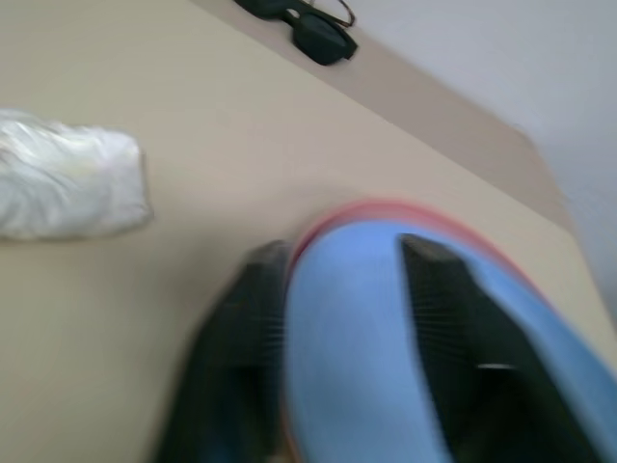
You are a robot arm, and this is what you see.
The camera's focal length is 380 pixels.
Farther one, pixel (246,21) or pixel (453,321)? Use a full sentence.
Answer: Of pixel (246,21) and pixel (453,321), the one with the larger depth is pixel (246,21).
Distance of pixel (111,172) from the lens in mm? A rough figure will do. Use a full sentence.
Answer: The picture puts pixel (111,172) at a depth of 168mm.
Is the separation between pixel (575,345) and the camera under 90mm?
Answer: nope
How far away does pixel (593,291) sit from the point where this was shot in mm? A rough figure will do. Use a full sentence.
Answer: Measured from the camera, pixel (593,291) is 347mm away.
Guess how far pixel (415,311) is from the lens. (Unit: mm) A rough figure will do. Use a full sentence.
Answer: Looking through the camera, pixel (415,311) is about 84mm away.
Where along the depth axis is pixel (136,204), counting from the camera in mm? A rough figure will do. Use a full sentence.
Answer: In camera coordinates, pixel (136,204) has a depth of 164mm.
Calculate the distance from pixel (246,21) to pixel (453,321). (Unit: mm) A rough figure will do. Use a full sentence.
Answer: Pixel (246,21) and pixel (453,321) are 405mm apart.
